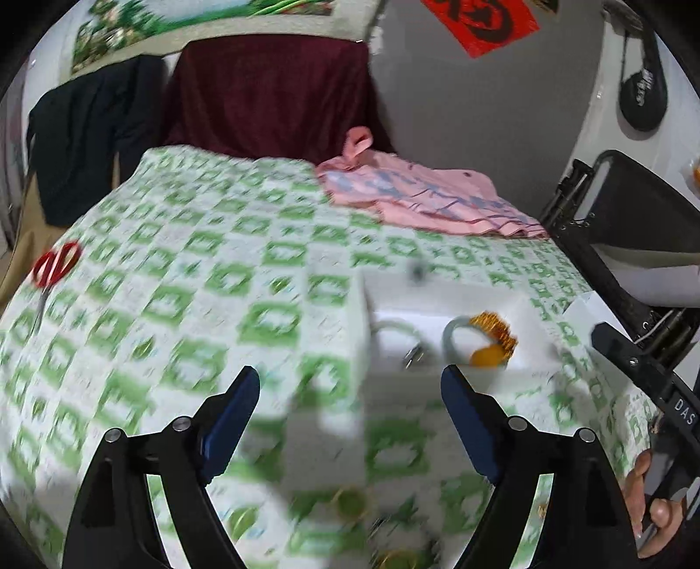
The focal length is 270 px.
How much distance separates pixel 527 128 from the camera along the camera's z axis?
23.01 inches

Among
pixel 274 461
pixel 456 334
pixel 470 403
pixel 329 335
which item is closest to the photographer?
pixel 470 403

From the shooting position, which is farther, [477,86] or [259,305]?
[477,86]

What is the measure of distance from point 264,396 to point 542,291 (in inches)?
16.19

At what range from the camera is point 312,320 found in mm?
216

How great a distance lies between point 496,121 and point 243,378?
883 mm

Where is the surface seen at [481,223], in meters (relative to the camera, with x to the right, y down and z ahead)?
(0.228, -0.129, 0.418)

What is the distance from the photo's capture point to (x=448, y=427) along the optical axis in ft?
0.557

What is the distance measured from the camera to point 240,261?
24.9cm

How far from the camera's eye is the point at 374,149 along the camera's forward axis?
2.130 feet

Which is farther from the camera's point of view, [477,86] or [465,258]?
[477,86]

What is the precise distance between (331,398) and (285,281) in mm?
118

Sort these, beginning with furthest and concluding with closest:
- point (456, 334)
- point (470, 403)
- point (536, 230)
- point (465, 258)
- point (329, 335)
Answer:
1. point (536, 230)
2. point (465, 258)
3. point (456, 334)
4. point (329, 335)
5. point (470, 403)

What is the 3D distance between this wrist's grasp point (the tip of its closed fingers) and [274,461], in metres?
0.075

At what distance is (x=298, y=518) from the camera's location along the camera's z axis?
109 millimetres

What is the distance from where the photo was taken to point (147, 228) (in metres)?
0.257

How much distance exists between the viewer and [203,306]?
0.200 m

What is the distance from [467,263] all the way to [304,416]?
0.953 ft

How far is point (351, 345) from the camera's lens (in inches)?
8.13

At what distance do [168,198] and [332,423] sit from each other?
0.379 meters

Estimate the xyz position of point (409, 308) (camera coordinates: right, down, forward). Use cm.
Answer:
(5.3, 0.9, 24.3)

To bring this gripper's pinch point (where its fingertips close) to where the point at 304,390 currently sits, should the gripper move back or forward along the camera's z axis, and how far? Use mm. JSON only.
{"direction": "forward", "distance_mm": 40}

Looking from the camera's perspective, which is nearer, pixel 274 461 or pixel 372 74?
pixel 274 461

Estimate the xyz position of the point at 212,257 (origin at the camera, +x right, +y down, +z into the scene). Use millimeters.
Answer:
(-140, -41, 244)

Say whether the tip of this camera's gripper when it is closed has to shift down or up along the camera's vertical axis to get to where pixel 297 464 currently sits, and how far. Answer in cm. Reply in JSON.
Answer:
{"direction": "down", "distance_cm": 6.2}

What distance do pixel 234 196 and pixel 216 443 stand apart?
361 millimetres

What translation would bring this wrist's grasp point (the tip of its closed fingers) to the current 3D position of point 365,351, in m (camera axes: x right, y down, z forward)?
(0.008, -0.004, 0.024)
